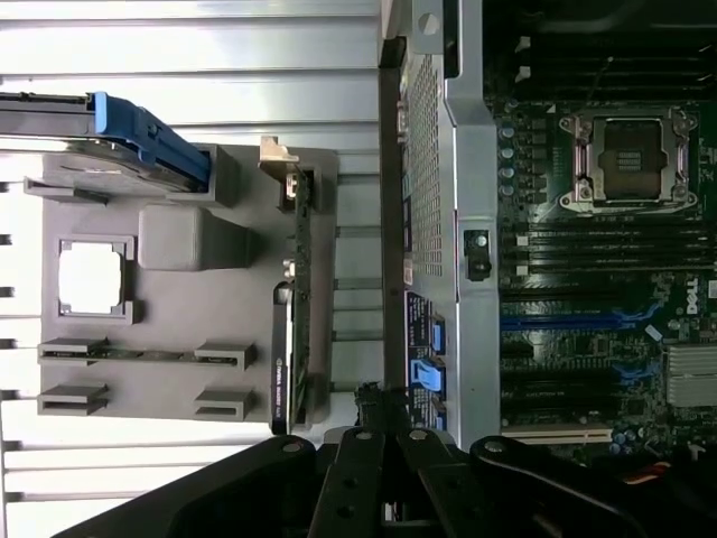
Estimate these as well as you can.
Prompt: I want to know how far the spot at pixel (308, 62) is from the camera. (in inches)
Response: about 13.1 in

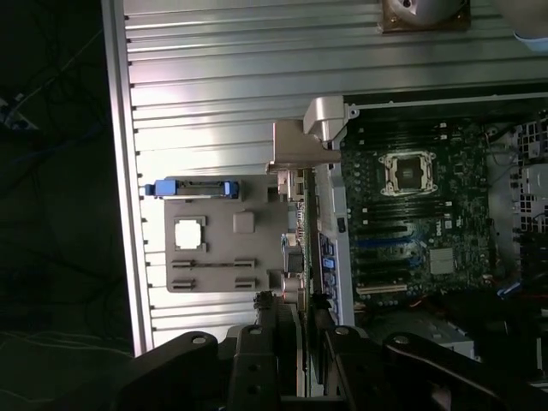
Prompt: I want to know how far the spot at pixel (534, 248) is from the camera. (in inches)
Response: about 20.9 in

